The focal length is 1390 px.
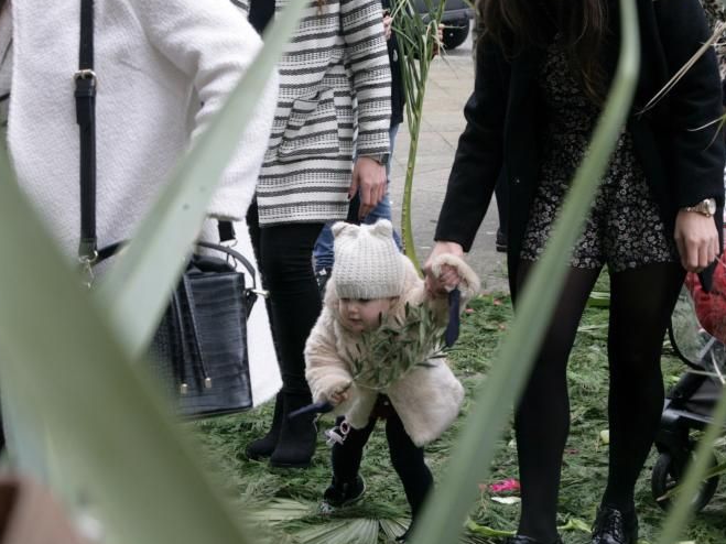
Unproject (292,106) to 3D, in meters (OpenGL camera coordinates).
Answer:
(-0.20, 0.47, -3.93)

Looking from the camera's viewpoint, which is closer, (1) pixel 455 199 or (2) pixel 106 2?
(2) pixel 106 2

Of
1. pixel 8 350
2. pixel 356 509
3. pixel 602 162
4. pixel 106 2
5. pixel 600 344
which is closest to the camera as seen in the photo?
pixel 8 350

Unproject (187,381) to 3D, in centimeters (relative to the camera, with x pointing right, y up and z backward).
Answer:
(-34, -21, -271)

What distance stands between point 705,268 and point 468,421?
3.02 metres

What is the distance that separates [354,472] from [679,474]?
3.06 feet

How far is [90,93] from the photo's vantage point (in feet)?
8.22

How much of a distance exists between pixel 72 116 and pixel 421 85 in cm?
348

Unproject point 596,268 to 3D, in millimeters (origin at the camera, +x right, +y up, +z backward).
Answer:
(571, 9, -3393)

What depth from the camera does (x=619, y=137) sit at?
10.7ft

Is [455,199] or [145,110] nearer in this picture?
[145,110]

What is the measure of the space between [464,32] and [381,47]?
652cm

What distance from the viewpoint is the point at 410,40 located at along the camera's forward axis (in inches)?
228

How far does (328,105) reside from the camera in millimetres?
3976

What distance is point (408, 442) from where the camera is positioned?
3592mm

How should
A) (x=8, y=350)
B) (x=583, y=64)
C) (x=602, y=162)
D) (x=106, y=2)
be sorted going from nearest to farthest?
1. (x=8, y=350)
2. (x=602, y=162)
3. (x=106, y=2)
4. (x=583, y=64)

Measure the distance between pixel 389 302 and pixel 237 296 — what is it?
2.61ft

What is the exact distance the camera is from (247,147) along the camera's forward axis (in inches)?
100.0

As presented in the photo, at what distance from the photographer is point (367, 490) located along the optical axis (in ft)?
13.4

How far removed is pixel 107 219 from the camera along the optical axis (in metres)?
2.55

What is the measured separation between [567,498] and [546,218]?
1.05 m

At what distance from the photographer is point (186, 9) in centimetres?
253
